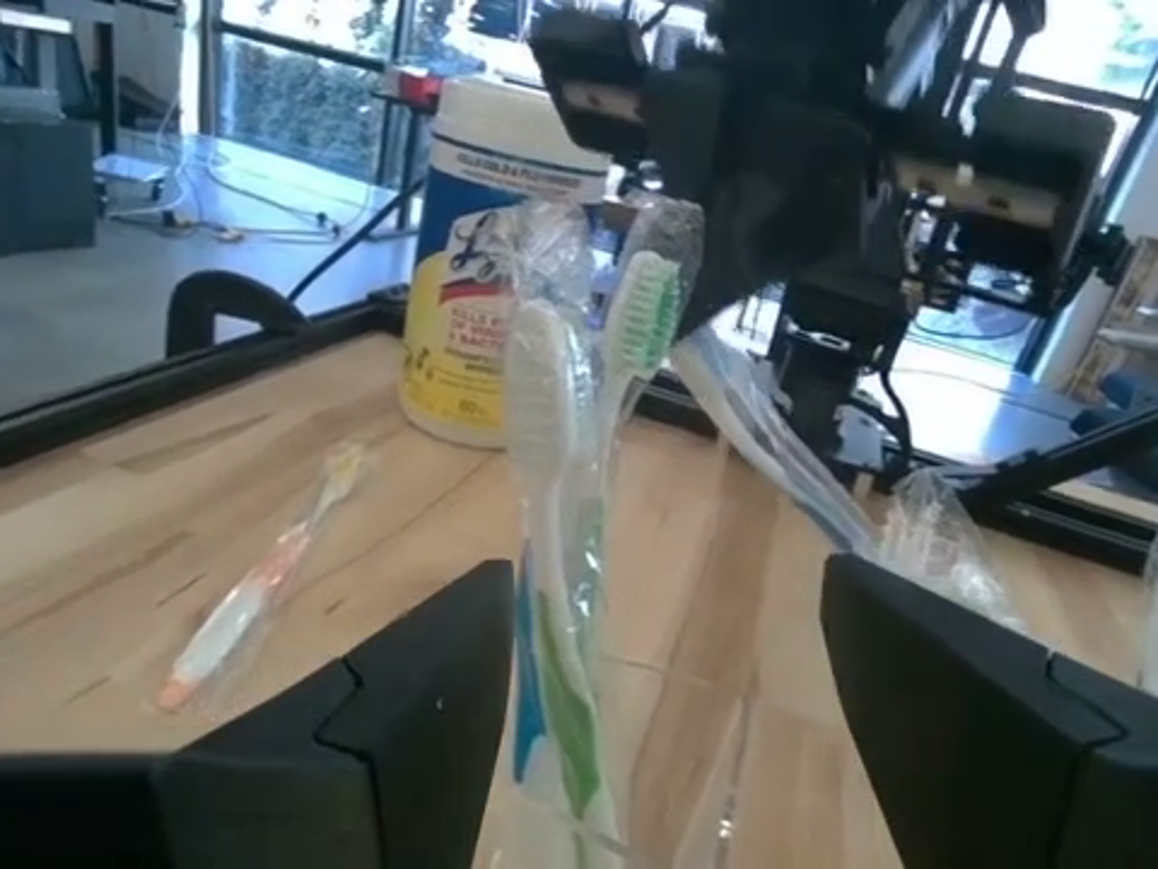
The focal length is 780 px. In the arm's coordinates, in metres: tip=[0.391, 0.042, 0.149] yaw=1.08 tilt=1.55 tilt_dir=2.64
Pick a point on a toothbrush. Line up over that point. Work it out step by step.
Toothbrush: pixel (548, 397)
Where the gripper would land: below the image
Error right in the image: about -0.023 m
Error up in the image: about 0.041 m
Image right, in the arm's axes = (cos(yaw), sin(yaw)) = (cos(1.08), sin(1.08)) = (0.471, 0.882)
Image up, in the arm's axes = (-sin(yaw), cos(yaw)) = (-0.882, 0.471)
Move = error right * image right + error up * image up = -0.023 * (0.471, 0.882) + 0.041 * (-0.882, 0.471) = (-0.047, -0.001) m
Target = tip + move = (0.391, 0.042) + (-0.047, -0.001) = (0.344, 0.041) m
Length of the move = sqrt((-0.047)^2 + (-0.001)^2) = 0.047 m
Already lined up (within 0.02 m)? 0.047 >= 0.02, so no
